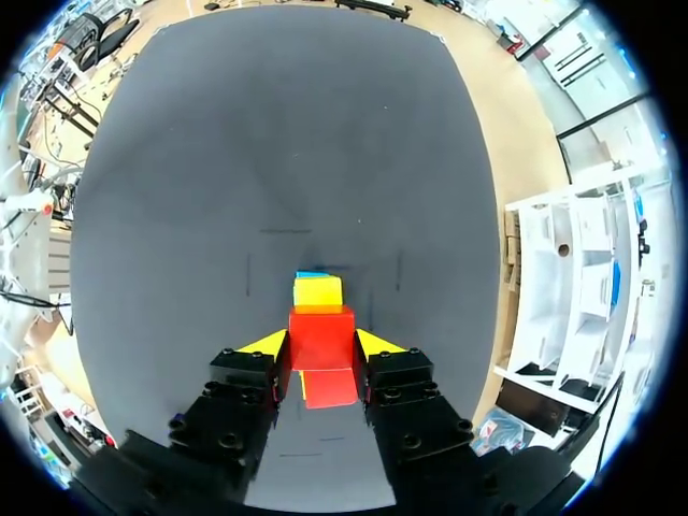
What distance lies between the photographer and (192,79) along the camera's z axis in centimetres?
22.1

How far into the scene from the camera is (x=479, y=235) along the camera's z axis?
0.865 feet

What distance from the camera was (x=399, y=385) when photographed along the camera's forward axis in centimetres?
7.0

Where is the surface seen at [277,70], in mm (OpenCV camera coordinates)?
(-74, -255, 239)

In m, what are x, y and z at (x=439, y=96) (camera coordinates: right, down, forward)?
(0.175, -0.250, 0.273)

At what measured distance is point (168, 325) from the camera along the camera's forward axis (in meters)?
0.20

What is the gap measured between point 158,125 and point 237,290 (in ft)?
0.85

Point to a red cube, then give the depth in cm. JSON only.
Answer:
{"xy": [321, 337], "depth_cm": 10.2}

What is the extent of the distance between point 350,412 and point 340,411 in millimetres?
14

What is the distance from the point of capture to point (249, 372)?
6.9 centimetres

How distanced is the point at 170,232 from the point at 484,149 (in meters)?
0.46

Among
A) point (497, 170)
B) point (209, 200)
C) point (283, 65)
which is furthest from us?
point (497, 170)

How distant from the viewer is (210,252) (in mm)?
216

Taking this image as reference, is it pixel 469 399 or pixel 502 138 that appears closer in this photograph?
pixel 469 399

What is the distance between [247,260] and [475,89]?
6.701ft

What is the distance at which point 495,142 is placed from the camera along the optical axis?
116.7cm

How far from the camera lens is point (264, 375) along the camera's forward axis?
0.226ft

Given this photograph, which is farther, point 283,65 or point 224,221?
point 283,65
